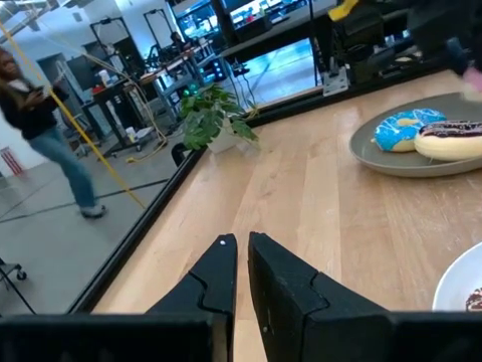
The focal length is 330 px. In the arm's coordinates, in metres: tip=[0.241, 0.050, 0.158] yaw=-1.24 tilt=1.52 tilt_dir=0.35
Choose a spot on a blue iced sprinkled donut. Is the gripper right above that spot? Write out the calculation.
Blue iced sprinkled donut: at (403, 130)
Going straight down, the gripper lands: below the image
Error right in the image ≈ 0.201 m
Error up in the image ≈ 0.304 m
Image right, in the arm's axes = (cos(yaw), sin(yaw)) = (cos(-1.24), sin(-1.24)) = (0.325, -0.946)
Image up, in the arm's axes = (-sin(yaw), cos(yaw)) = (0.946, 0.325)
Move = error right × image right + error up × image up = 0.201 × (0.325, -0.946) + 0.304 × (0.946, 0.325) = (0.353, -0.091) m
New position = tip + move = (0.241, 0.050) + (0.353, -0.091) = (0.594, -0.041) m
Length of the move = √(0.353² + (-0.091)²) = 0.365 m
Lined up (within 0.02 m)? 0.365 ≥ 0.02, so no
